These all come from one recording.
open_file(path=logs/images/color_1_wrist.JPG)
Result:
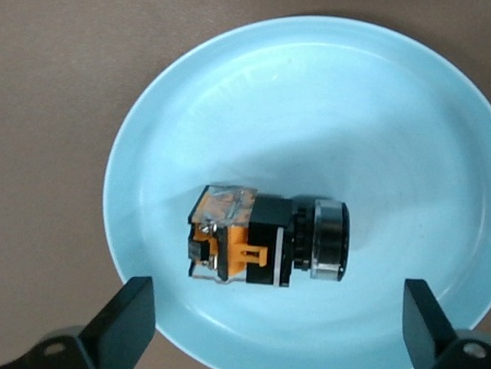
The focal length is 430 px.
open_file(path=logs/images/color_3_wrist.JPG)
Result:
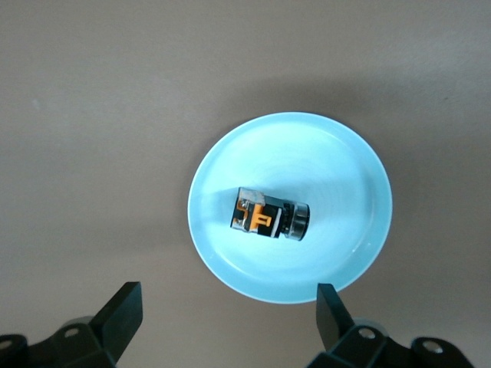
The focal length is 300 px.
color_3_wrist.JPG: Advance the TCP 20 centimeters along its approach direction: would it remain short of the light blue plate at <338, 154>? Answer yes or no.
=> No.
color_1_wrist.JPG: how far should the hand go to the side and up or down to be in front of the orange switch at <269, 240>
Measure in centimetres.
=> Move 0.4 centimeters to the left and 2.2 centimeters up.
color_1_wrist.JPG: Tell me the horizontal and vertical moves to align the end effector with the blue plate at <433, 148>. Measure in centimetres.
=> 6.7 centimeters to the right and 5.7 centimeters up, then it's aligned.
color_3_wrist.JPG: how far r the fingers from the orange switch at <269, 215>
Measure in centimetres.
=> About 10.2 centimeters straight-line.
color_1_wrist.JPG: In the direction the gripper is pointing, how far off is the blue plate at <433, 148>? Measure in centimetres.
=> Roughly 2.8 centimeters.
